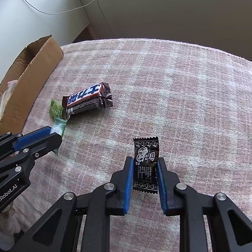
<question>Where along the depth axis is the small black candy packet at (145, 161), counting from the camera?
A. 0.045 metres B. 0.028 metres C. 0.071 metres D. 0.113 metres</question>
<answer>D. 0.113 metres</answer>
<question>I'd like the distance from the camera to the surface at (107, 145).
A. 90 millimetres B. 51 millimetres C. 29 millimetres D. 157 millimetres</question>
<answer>D. 157 millimetres</answer>
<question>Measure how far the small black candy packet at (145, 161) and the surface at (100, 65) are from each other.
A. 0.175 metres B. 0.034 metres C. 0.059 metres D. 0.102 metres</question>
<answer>A. 0.175 metres</answer>
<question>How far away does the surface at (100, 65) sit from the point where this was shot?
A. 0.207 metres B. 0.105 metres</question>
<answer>A. 0.207 metres</answer>
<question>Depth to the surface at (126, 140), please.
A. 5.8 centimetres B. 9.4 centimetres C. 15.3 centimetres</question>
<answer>C. 15.3 centimetres</answer>
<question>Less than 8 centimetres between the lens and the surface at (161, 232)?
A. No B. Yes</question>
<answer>A. No</answer>
